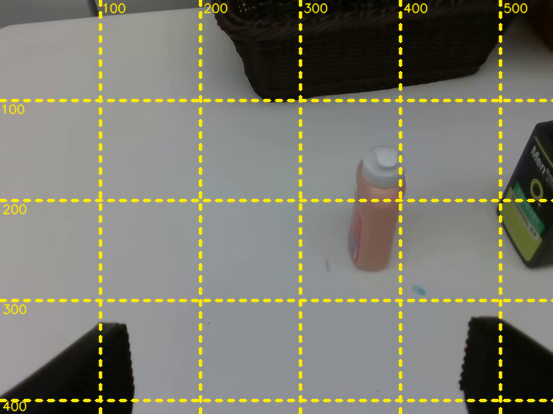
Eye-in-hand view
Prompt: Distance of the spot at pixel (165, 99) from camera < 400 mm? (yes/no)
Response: No.

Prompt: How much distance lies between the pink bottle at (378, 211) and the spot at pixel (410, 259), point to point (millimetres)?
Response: Estimated: 89 mm.

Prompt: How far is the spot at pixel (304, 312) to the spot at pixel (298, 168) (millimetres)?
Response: 156 mm or so.

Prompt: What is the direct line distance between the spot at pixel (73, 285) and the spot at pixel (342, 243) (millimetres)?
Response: About 222 mm apart.

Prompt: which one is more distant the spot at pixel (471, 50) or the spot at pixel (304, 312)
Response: It's the spot at pixel (471, 50).

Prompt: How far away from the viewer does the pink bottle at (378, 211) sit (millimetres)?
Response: That's 358 mm.

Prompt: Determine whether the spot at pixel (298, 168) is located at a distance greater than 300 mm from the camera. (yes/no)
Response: Yes.

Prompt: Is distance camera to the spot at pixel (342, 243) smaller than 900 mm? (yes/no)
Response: Yes.

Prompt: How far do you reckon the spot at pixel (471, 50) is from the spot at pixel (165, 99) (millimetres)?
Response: Around 325 mm.

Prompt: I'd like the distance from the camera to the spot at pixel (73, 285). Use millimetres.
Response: 426 mm, roughly.

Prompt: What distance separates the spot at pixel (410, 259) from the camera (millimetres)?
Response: The camera is 427 mm from the spot at pixel (410, 259).

